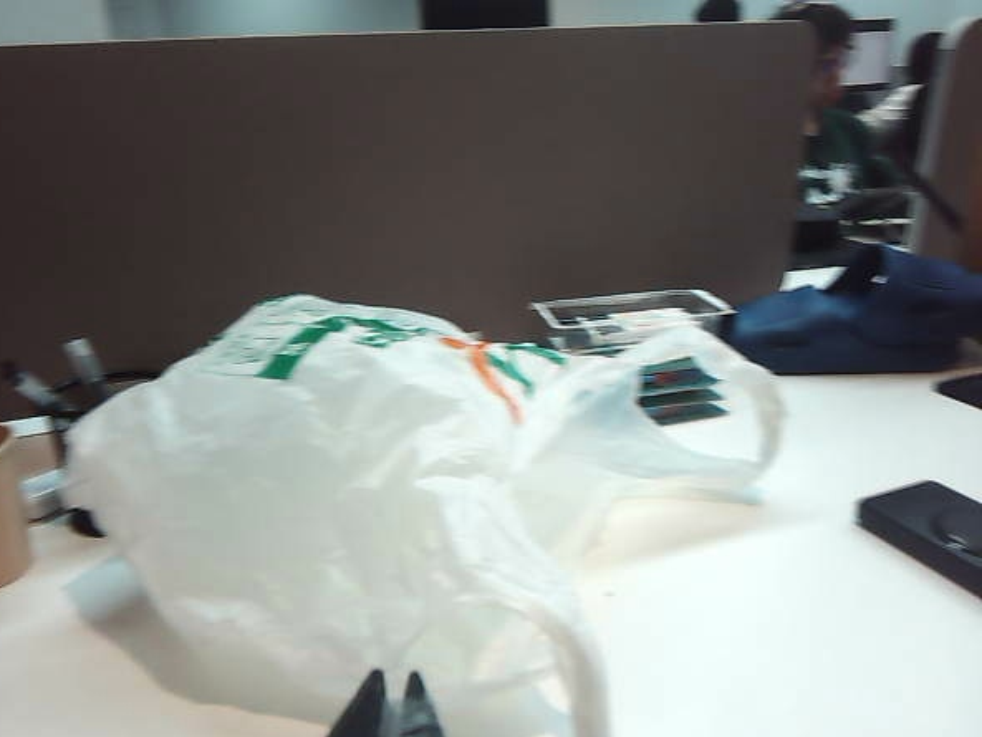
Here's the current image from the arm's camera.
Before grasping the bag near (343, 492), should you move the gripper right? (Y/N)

N

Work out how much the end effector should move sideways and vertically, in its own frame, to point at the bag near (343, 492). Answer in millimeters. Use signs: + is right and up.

[-52, -137]

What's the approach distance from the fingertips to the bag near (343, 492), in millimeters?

231

